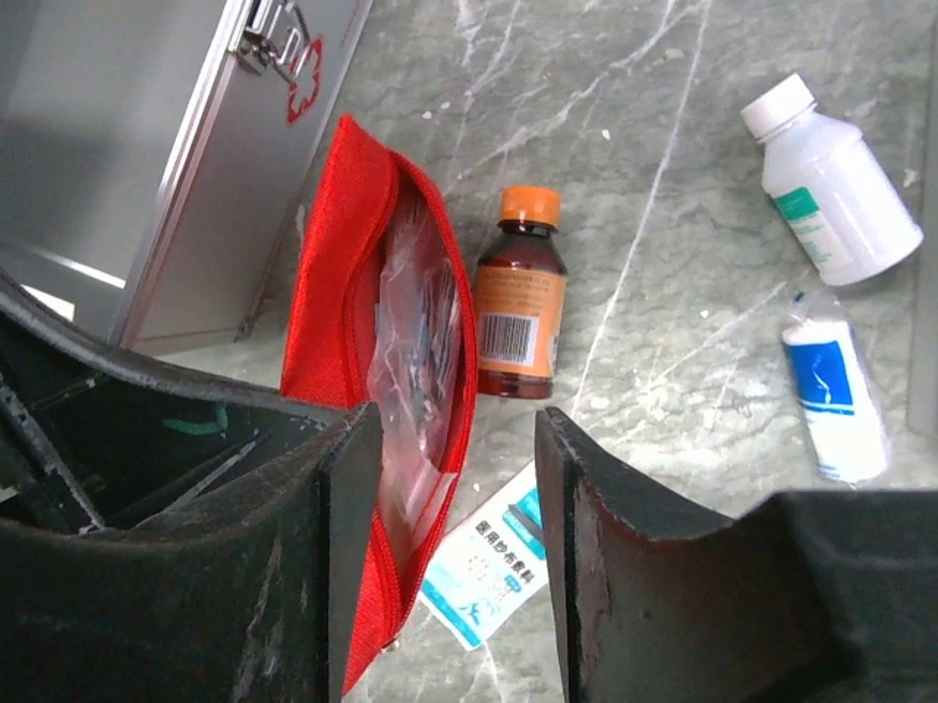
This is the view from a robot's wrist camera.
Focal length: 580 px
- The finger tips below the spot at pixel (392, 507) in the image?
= no
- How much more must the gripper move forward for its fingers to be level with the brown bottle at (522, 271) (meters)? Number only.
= 0.112
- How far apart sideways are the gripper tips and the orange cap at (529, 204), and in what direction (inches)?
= 1.0 right
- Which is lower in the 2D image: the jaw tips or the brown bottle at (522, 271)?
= the jaw tips
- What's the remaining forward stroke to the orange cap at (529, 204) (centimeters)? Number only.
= 14.0
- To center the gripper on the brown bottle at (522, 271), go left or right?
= right
